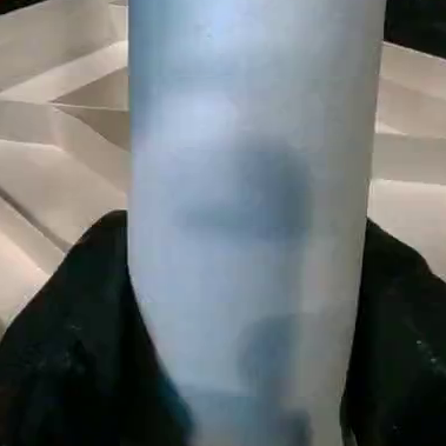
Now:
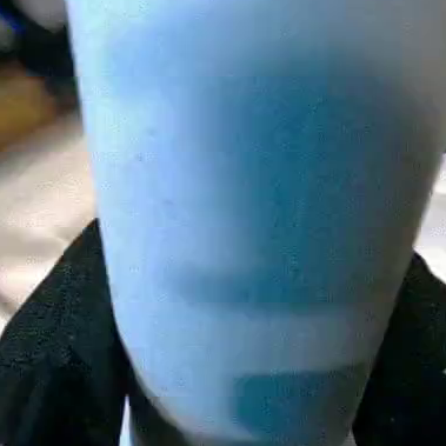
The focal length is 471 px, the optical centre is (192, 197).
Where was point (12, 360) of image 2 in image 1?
on the gripper
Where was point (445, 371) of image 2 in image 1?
on the gripper
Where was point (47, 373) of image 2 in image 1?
on the gripper
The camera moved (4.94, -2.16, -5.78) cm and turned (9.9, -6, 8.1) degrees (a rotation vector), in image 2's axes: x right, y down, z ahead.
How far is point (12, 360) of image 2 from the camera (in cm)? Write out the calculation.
Match in image 1: it moves with the camera, so can't triangulate
Estimated depth ~ 6.2 cm
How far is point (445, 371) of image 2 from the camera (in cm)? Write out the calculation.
Match in image 1: it moves with the camera, so can't triangulate
Estimated depth ~ 6.1 cm
